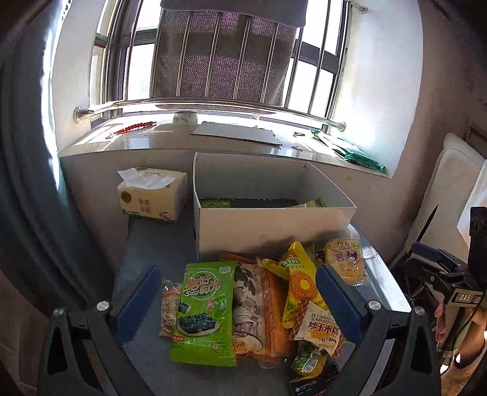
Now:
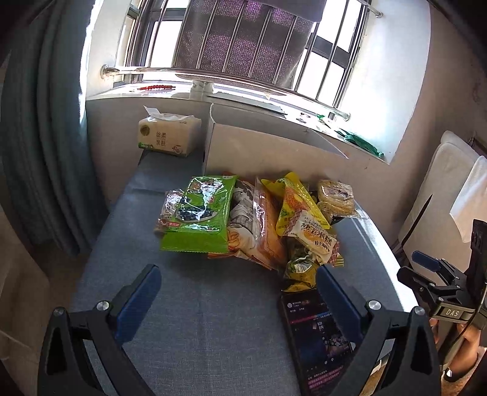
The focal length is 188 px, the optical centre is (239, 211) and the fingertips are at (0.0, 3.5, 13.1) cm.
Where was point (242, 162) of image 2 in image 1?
[239, 240]
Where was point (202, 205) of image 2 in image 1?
[202, 313]
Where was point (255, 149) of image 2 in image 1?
[252, 226]
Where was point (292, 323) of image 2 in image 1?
out of view
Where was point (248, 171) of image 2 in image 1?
[247, 245]
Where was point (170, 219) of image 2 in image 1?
[173, 331]
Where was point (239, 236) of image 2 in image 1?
[246, 344]
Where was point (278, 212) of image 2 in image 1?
[283, 302]
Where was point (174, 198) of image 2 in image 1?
[172, 299]
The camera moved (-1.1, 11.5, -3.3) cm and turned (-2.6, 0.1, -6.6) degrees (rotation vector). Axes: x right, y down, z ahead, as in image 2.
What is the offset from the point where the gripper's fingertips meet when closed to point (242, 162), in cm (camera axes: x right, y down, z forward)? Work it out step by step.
Same point in image 1: (239, 240)
Lens distortion: small
With the camera's turn undone = (239, 240) rotated by (2.6, -0.1, 6.6) degrees = (236, 231)
Shift in y = 231 - 162 = 69 px
Pixels from centre = 231 - 211 = 20 px
Depth = (focal length * move down - pixels from centre * move ahead) / shift = (188 * 11.5 - 20 * (-3.3)) / 69 = (2162 - (-66)) / 69 = 2228 / 69 = 32.3 cm
Right of the camera = (x - centre x) * depth / focal length = (242 - 239) * 32.3 / 188 = 0.5 cm
Down from the camera = (y - centre y) * depth / focal length = (162 - 211) * 32.3 / 188 = -8.4 cm
From the fingertips = (right, down, depth) - fingertips = (0.5, -8.4, 32.3) - (0.0, 3.5, 13.1) = (0.5, -11.9, 19.2) cm
Would the fingertips close on that exact spot? no
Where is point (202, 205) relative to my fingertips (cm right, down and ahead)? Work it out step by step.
Same point in image 1: (202, 313)
Lens distortion: too large to triangulate
Depth ≈ 23.5 cm
Right of the camera ≈ -4.8 cm
Down from the camera ≈ -0.7 cm
From the fingertips = (right, down, depth) - fingertips = (-4.8, -0.7, 23.5) - (0.0, 3.5, 13.1) = (-4.8, -4.2, 10.4) cm
Would the fingertips close on that exact spot? no
